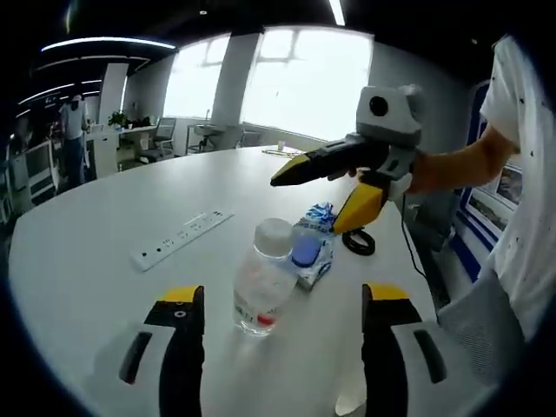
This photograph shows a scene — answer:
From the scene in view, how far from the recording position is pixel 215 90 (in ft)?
8.541

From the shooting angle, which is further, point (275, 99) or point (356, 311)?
point (275, 99)

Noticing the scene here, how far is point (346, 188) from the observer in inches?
38.11

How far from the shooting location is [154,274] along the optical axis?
0.242 meters

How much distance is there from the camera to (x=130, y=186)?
484mm

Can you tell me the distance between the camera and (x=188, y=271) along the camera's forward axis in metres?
0.277

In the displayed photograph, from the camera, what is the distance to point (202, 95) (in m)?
2.780

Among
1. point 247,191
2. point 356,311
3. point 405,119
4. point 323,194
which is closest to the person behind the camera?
point 405,119

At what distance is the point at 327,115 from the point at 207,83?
7.709ft

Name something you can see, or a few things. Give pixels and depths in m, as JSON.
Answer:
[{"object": "bottle", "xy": [263, 278], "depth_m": 0.146}]

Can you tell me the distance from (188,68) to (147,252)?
4217mm

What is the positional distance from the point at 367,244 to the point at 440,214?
1.936m

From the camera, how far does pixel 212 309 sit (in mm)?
225

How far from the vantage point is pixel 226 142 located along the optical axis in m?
1.576

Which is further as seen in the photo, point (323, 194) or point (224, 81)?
point (224, 81)

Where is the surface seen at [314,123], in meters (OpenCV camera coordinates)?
(0.422, -1.130, 2.314)

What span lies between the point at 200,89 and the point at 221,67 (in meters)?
0.655

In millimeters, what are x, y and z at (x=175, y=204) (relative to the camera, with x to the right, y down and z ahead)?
(-310, -4, 458)
